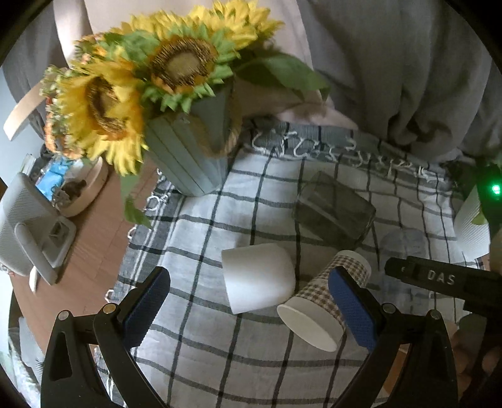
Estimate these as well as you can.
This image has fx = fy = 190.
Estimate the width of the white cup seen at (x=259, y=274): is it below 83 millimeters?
yep

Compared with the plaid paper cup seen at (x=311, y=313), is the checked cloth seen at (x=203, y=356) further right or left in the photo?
left

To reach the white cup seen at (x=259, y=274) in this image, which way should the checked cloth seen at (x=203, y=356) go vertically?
up

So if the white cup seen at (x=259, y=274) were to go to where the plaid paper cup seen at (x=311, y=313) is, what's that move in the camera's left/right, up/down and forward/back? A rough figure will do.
41 millimeters to the right, 27 millimeters down, 30 millimeters back

